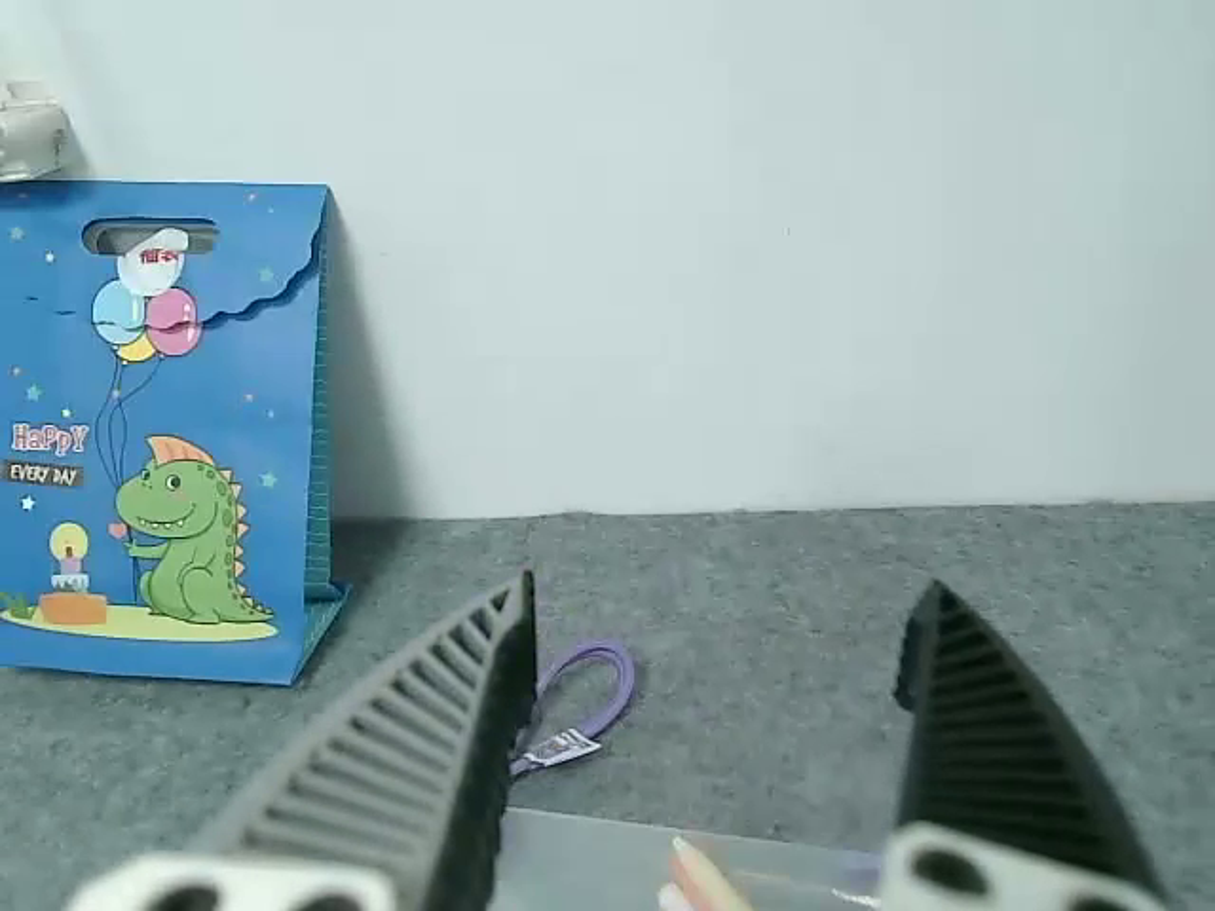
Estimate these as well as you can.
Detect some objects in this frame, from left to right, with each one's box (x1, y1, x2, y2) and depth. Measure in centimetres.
blue dinosaur gift bag: [0, 180, 347, 683], 45.0 cm
white plastic object: [0, 82, 68, 182], 42.6 cm
clear plastic case: [490, 809, 877, 911], 36.0 cm
purple strap loop: [511, 640, 636, 776], 45.1 cm

